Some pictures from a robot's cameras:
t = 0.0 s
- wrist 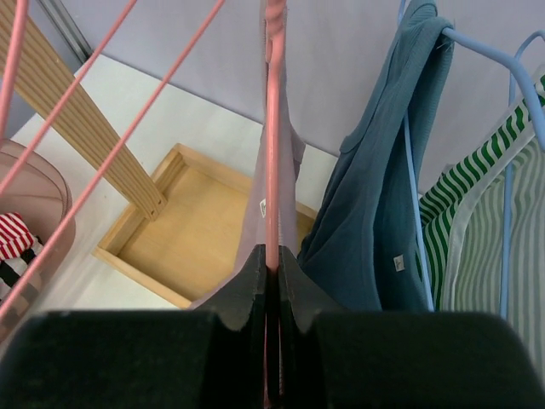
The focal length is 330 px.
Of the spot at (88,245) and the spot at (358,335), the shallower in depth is the spot at (358,335).
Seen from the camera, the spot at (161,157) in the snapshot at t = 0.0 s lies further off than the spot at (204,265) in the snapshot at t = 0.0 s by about 3.3 inches.
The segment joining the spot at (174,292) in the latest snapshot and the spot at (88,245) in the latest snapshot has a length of 7.8 inches.
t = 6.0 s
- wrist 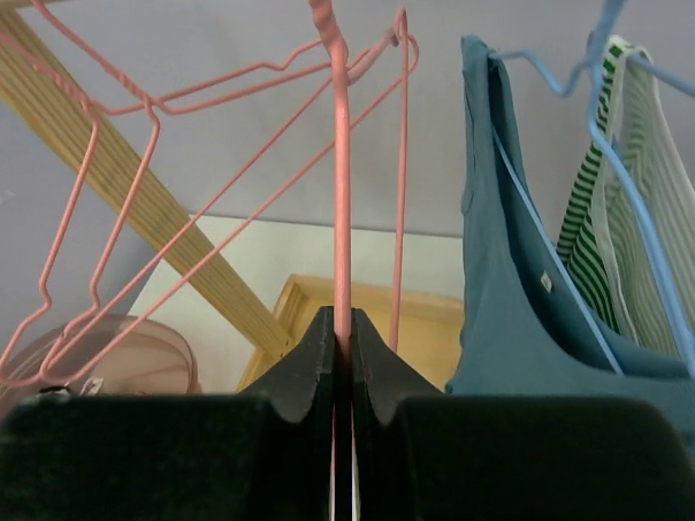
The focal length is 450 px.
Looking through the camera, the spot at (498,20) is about 17.3 inches away.
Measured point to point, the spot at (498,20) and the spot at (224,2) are 12.0 inches apart.
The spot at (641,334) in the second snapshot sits 11.6 inches from the camera.
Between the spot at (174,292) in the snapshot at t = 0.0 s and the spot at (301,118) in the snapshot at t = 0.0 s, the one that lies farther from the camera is the spot at (301,118) in the snapshot at t = 0.0 s.
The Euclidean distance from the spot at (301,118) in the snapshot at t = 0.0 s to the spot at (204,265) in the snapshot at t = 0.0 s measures 12.3 inches.
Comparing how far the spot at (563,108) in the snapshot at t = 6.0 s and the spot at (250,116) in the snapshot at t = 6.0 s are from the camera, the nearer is the spot at (563,108) in the snapshot at t = 6.0 s.
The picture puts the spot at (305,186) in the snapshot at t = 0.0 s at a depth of 24.8 inches.
